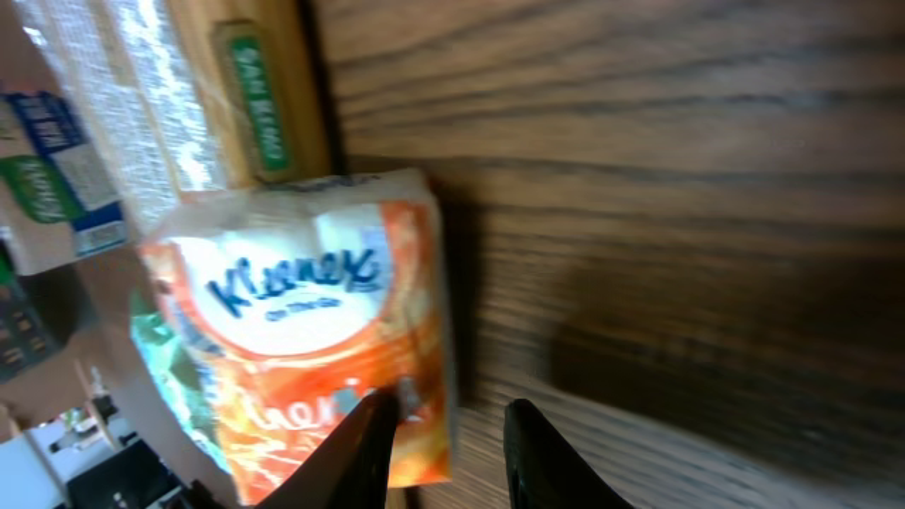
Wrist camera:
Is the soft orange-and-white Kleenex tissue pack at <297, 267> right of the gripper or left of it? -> Should be left.
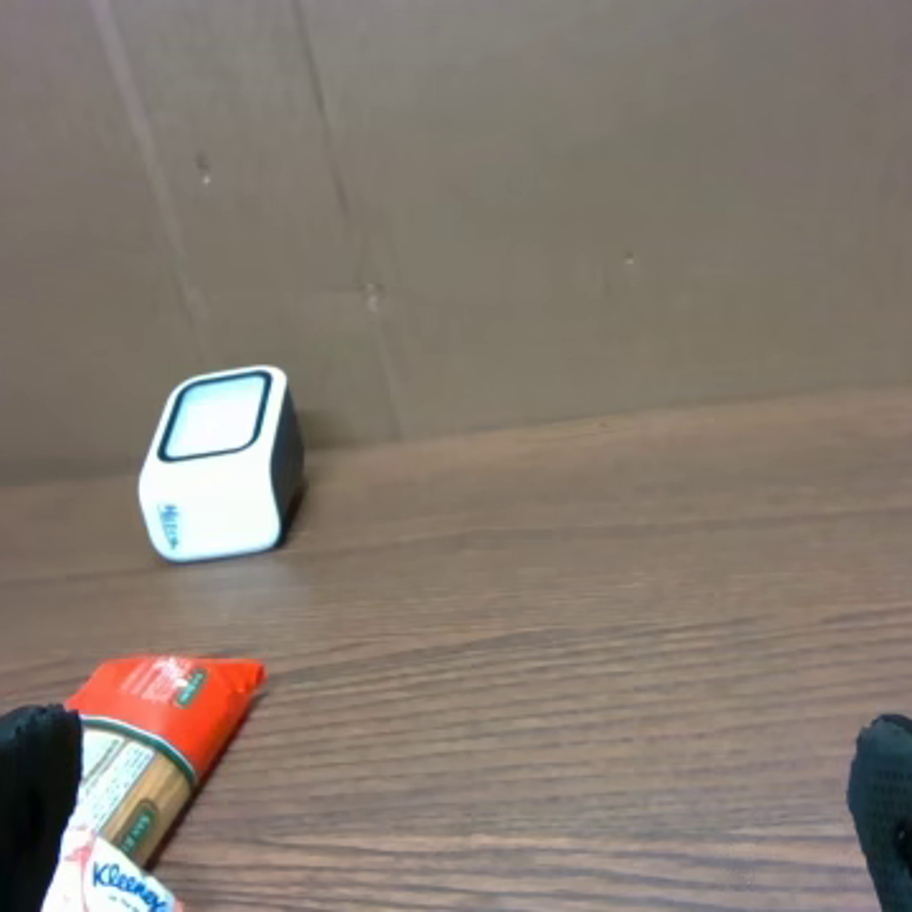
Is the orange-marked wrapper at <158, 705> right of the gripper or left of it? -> Should be left.
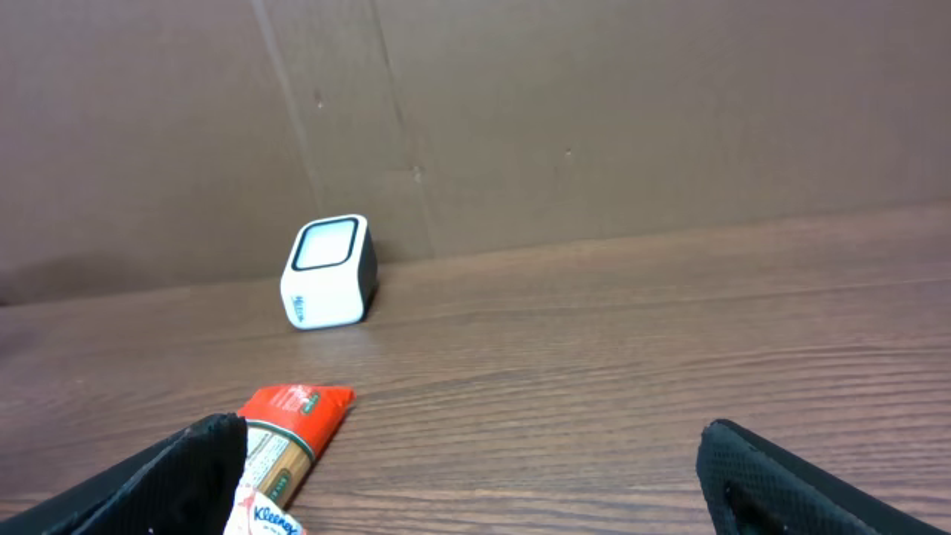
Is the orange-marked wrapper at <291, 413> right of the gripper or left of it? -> Should be left.
